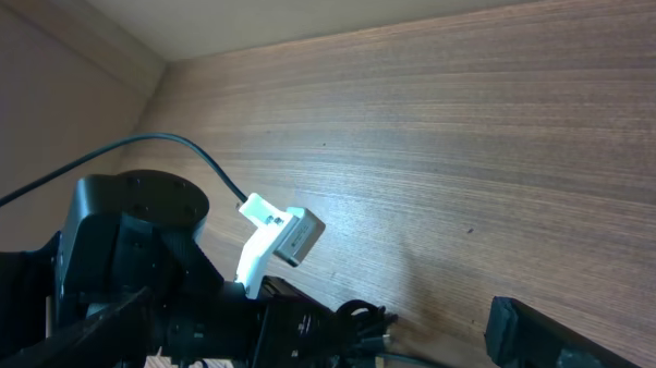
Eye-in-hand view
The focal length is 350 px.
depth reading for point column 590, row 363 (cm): 6.3
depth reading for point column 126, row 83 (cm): 87.1
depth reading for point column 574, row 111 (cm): 34.4
